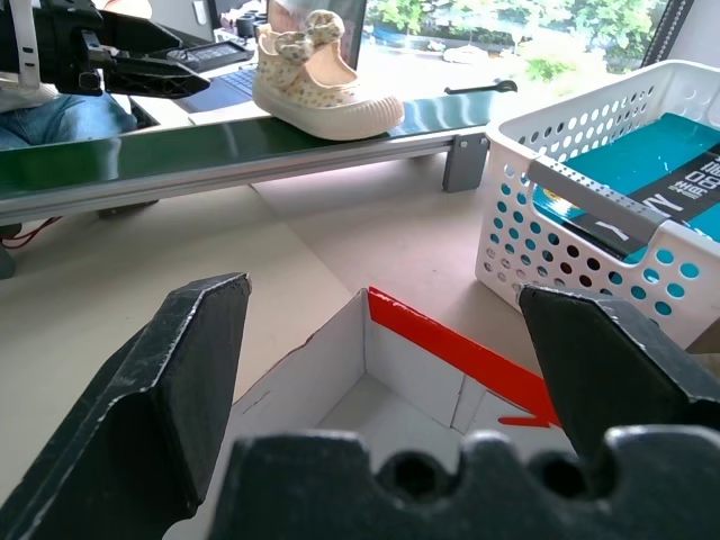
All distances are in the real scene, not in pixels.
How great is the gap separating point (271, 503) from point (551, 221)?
277 mm

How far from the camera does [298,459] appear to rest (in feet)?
0.153

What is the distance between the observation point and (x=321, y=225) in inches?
17.30

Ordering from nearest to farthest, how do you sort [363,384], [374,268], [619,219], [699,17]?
[619,219], [363,384], [374,268], [699,17]

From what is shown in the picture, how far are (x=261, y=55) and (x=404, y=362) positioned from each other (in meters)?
0.296

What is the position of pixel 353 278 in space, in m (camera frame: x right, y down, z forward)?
(-0.003, 0.008, 0.382)

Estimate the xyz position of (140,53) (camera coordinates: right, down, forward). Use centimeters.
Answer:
(-18.7, -18.6, 37.9)

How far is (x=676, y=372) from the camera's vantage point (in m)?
0.060

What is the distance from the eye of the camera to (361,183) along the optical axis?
0.498 metres

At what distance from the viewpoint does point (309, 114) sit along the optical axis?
1.253 feet

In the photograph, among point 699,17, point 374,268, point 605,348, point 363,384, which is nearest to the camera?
point 605,348

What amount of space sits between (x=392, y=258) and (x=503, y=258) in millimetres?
107

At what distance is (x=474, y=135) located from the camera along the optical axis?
0.447 m

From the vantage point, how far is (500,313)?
0.349m

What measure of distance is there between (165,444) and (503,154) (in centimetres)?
26.6

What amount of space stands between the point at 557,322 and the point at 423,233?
34.7 cm

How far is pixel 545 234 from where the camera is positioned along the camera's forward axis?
284 millimetres

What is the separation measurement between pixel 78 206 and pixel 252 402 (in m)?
0.200

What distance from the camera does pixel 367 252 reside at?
0.409 meters

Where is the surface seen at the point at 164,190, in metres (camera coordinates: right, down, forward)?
(-0.141, -0.057, 0.325)

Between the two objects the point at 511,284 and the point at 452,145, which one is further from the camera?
the point at 452,145

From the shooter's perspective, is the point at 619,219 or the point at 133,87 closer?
the point at 619,219

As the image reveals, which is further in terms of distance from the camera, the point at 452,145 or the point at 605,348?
the point at 452,145
